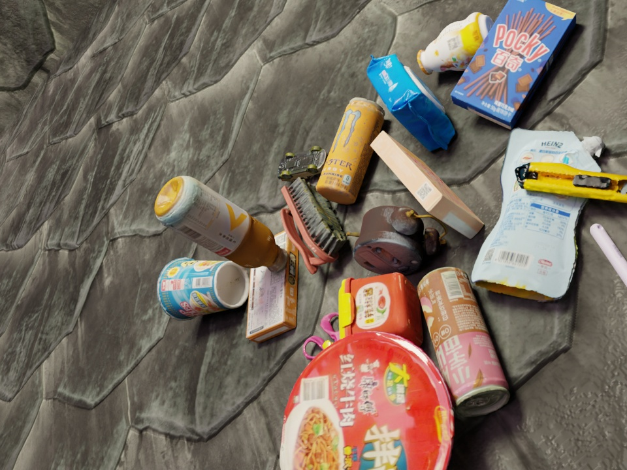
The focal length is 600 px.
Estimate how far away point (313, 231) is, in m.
0.798
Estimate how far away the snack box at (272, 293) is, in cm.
85.6
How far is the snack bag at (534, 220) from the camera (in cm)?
62.7
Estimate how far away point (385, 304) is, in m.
0.633
